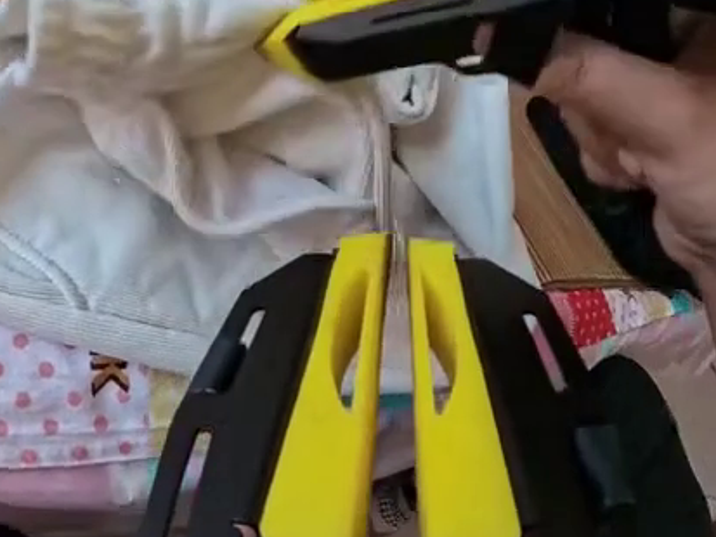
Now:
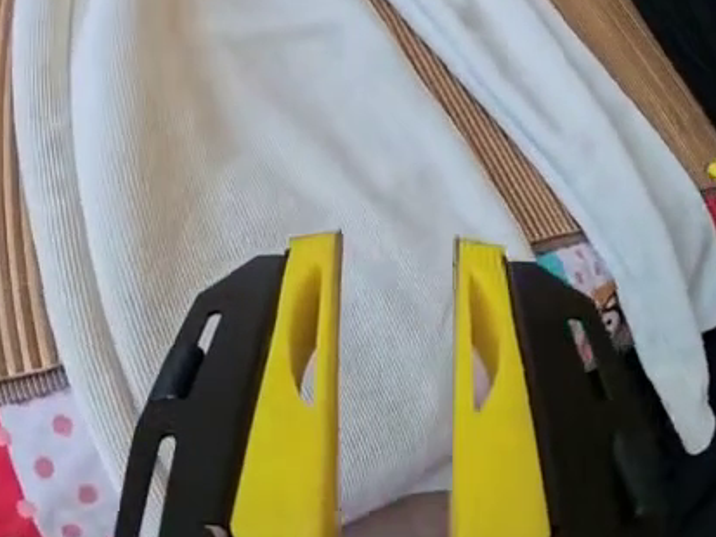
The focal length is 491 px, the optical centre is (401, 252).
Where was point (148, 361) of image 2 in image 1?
[71, 285]
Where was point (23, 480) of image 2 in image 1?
out of view
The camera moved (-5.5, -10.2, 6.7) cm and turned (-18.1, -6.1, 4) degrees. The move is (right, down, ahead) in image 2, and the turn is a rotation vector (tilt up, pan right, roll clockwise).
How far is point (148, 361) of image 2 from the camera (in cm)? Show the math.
In image 1: (71, 285)
Lens distortion: too large to triangulate
Depth by eye ≈ 20.7 cm
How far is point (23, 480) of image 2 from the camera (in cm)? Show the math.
In image 1: out of view, so can't triangulate
Depth by eye ≈ 16.7 cm
